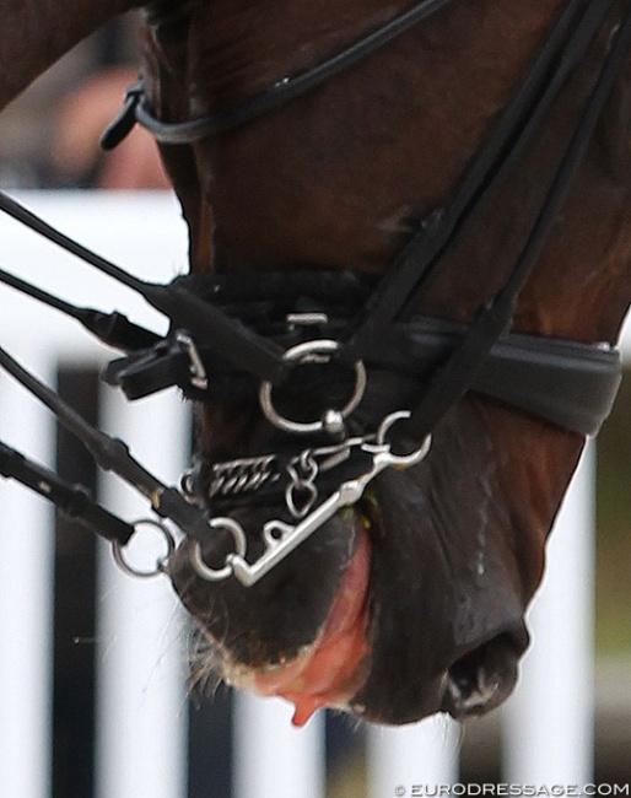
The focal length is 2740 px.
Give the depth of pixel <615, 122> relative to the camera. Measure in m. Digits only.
1.38
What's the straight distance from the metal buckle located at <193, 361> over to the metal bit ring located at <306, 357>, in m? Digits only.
0.06
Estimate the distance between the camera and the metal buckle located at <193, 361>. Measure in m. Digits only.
1.40
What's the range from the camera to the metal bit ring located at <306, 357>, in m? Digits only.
1.38
